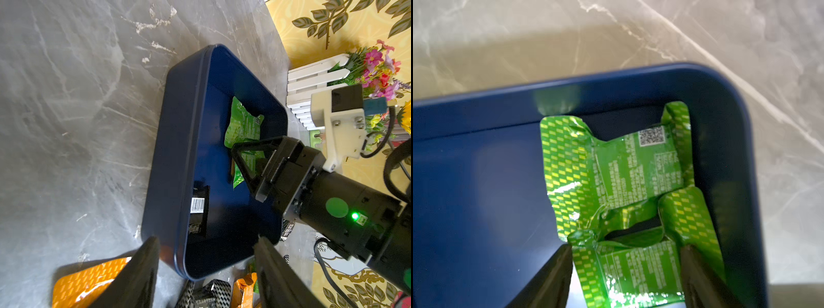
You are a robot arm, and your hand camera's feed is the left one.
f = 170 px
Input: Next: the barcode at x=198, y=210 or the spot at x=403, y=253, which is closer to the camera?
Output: The spot at x=403, y=253 is in front.
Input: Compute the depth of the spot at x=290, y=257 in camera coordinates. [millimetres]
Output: I'd say 444 millimetres.
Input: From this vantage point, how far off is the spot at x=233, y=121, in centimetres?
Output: The spot at x=233, y=121 sits about 24.8 centimetres away.
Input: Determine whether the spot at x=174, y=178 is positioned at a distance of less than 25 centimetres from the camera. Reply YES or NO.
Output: YES.
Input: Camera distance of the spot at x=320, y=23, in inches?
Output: Estimated at 15.2 inches.
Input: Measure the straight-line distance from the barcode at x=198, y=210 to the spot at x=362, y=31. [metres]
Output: Around 0.516 metres.
